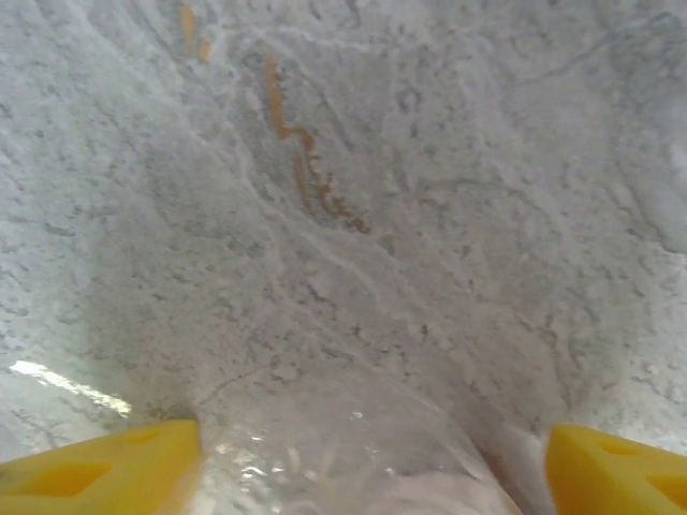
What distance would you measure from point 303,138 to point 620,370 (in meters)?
0.083

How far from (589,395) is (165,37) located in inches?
4.24

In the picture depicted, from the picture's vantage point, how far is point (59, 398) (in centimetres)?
8.6

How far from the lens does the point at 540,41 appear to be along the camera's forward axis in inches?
2.55

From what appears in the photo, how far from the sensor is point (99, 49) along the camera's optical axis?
6.2 centimetres

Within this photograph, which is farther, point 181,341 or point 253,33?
point 181,341

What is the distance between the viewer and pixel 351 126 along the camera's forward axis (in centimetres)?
6.8

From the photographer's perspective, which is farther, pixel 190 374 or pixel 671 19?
pixel 190 374

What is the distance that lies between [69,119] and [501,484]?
104 mm

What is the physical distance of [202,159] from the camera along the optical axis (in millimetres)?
69

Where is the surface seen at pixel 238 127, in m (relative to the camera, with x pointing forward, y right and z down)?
(0.068, -0.018, -0.021)

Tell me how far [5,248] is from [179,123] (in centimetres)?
3.9

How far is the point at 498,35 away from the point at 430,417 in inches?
2.95

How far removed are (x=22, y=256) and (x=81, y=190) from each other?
0.058ft

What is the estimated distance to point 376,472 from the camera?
9.2 cm

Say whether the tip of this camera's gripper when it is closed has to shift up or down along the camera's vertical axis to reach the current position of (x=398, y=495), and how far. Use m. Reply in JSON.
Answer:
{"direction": "down", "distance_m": 0.017}

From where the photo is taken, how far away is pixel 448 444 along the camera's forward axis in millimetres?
93

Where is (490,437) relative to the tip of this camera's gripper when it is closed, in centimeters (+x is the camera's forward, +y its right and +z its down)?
(0.0, 3.0, 0.5)

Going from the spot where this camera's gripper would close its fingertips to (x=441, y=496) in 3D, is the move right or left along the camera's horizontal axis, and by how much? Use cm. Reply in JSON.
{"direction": "right", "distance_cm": 1.9}

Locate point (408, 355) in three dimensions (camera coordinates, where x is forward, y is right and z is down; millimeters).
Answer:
(87, 12, 20)

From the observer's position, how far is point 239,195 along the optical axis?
0.072 metres

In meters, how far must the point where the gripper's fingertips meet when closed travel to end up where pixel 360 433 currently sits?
0.004

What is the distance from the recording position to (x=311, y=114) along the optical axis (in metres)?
0.067

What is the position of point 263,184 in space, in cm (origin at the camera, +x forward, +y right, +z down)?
(7.1, -1.4, -1.3)
